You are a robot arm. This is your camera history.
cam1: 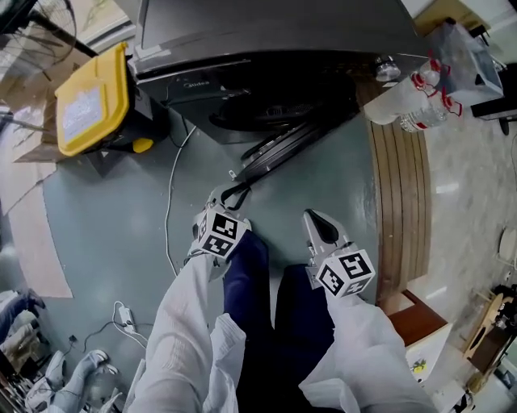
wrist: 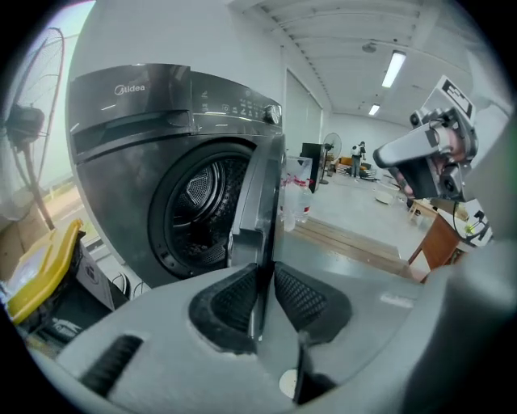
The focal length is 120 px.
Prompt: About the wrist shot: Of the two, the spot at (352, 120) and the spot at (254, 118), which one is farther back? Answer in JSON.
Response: {"estimate": "spot at (352, 120)"}

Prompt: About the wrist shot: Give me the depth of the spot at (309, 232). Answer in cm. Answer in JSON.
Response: {"estimate_cm": 119.3}

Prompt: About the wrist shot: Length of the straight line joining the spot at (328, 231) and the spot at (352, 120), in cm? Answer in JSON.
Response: {"estimate_cm": 557.4}

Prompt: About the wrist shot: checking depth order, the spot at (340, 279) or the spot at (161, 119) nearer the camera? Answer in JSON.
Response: {"estimate": "spot at (161, 119)"}

